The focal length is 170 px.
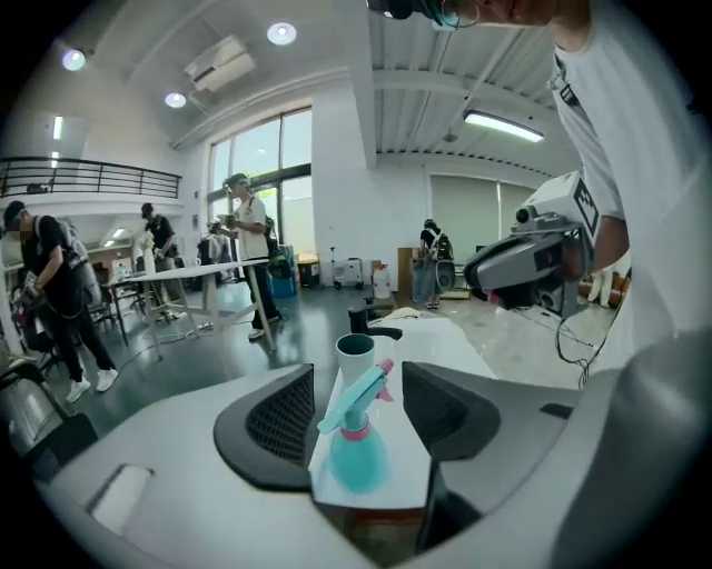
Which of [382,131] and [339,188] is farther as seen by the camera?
[339,188]

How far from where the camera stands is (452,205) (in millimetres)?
2916

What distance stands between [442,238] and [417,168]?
157.6cm

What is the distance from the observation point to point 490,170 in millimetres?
2597

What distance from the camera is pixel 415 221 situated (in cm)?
308.9

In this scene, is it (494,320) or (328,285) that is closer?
(494,320)

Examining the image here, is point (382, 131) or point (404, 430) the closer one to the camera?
point (404, 430)

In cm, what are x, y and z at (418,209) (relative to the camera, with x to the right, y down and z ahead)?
(118.4, -143.5, 302.2)

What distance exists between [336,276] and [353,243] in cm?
76.3

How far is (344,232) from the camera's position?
3.290 meters

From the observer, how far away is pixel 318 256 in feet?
11.293

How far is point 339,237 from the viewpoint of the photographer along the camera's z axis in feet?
10.885

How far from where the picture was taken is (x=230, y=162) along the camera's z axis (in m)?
3.298

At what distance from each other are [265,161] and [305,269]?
117.15 inches

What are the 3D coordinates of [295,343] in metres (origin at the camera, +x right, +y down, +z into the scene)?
(-0.550, 0.538, 1.377)

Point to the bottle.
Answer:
(358,449)

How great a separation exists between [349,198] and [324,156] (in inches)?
43.05

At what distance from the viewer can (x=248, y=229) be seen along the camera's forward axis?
132.1cm
